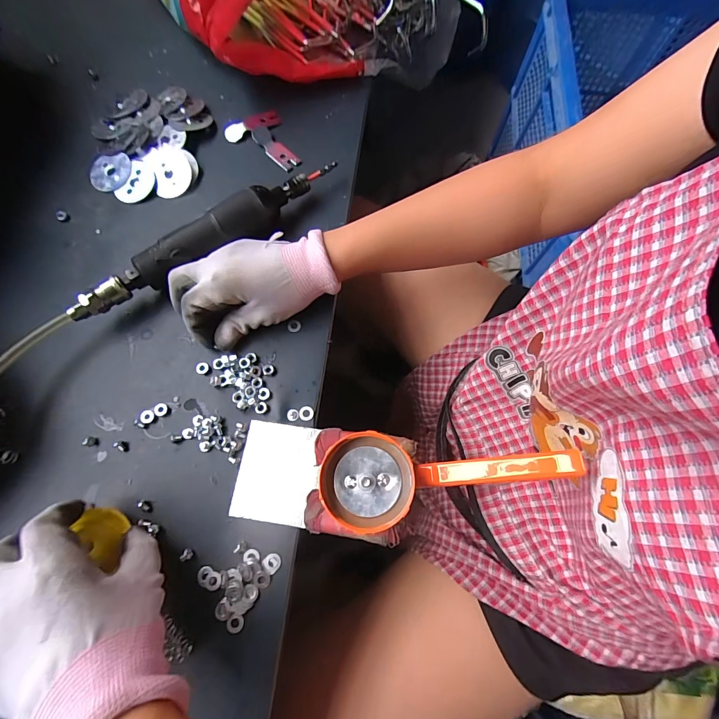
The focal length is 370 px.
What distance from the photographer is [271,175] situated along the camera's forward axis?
0.399 metres

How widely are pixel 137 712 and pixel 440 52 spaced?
0.729 meters

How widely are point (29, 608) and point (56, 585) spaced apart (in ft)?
0.046

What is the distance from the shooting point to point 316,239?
12.15 inches

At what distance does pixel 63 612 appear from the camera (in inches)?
7.38

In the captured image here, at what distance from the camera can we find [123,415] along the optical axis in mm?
310

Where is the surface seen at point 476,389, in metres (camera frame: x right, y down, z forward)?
(0.111, 0.029, 0.345)

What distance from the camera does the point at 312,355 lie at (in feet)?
1.084

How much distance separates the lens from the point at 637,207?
216mm

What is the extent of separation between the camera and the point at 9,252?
0.365m

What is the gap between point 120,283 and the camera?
31.3cm

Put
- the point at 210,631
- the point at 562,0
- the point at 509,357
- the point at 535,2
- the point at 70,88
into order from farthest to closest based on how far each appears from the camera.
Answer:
the point at 535,2, the point at 562,0, the point at 70,88, the point at 509,357, the point at 210,631

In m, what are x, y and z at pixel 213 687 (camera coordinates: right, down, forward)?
(-0.099, 0.222, 0.247)

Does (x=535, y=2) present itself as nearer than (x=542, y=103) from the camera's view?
No

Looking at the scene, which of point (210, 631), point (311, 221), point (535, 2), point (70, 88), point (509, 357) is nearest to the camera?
point (210, 631)

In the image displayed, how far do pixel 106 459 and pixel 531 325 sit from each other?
36.6 cm

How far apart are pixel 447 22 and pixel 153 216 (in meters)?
0.464

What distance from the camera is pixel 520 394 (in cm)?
32.9

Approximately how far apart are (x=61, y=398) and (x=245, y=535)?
0.202 meters

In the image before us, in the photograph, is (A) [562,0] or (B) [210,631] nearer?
(B) [210,631]

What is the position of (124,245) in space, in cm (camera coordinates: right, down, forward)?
(-23.2, -11.3, 36.1)

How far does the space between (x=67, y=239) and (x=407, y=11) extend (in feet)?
1.565
